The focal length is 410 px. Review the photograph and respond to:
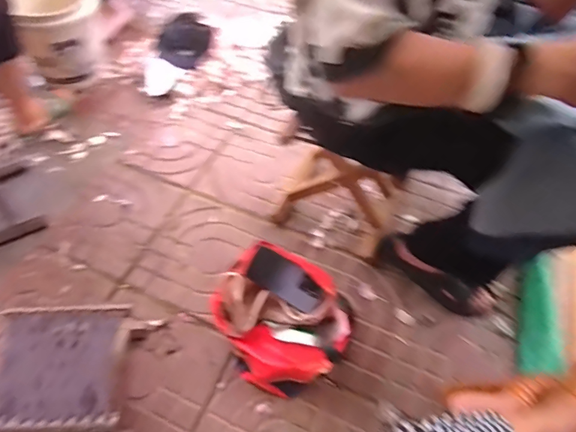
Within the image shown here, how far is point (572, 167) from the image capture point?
598mm

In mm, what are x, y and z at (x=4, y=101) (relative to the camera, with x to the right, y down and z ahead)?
(-934, -375, 1278)

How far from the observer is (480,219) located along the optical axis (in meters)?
0.73

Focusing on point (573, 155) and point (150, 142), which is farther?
point (150, 142)

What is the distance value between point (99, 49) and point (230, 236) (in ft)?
3.00

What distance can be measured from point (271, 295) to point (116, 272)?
0.40m

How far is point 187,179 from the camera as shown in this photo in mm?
1161

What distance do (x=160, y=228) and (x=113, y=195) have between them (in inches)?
7.00

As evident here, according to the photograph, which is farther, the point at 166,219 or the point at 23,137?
the point at 23,137

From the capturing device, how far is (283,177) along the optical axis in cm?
116.9

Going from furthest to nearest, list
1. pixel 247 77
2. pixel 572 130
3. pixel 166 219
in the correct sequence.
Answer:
pixel 247 77 → pixel 166 219 → pixel 572 130

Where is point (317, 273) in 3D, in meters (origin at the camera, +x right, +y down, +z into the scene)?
(0.057, 0.121, 0.857)

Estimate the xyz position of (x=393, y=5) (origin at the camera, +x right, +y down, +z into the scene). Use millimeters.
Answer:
(115, -235, 484)

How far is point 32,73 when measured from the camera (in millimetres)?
1325

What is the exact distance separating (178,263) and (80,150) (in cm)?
50.8

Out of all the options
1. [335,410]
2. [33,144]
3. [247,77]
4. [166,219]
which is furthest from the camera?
[247,77]

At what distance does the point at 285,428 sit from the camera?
0.80 metres

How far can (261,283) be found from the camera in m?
0.88

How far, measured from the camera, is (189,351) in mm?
869

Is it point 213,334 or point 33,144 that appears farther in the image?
point 33,144

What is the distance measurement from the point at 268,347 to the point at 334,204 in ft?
1.51

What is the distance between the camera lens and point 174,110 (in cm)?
132.3

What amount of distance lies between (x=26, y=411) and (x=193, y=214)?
0.59 meters
